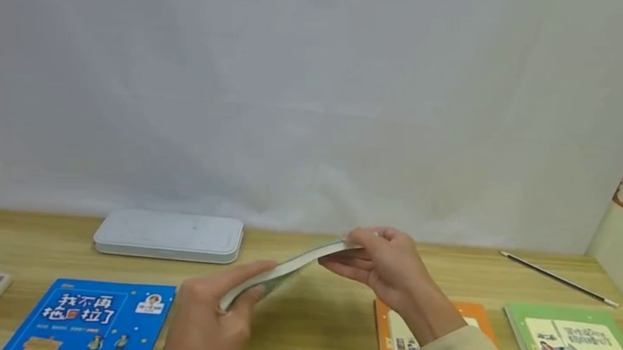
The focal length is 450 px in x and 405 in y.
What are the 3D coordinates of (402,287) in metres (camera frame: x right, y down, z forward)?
(0.090, 0.123, 0.429)

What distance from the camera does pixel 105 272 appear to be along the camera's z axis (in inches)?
23.68

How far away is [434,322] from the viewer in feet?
1.32

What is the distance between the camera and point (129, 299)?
1.842ft

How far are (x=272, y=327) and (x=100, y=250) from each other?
0.934ft

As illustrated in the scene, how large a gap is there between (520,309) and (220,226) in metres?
0.46

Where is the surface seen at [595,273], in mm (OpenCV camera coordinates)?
(467, 180, 707)

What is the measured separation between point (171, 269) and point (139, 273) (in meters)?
0.04

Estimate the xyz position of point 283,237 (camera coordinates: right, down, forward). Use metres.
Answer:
(-0.045, 0.115, 0.723)

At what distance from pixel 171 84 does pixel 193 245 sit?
254mm

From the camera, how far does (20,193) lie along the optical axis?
0.70 metres

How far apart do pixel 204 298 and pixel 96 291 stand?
28.7 cm

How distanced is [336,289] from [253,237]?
16.6 centimetres

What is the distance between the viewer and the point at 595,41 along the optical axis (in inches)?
23.63

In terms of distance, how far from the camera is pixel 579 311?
62.0 cm

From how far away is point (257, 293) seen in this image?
40.8 cm

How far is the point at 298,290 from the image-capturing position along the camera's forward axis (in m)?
0.62

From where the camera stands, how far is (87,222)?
0.69 meters
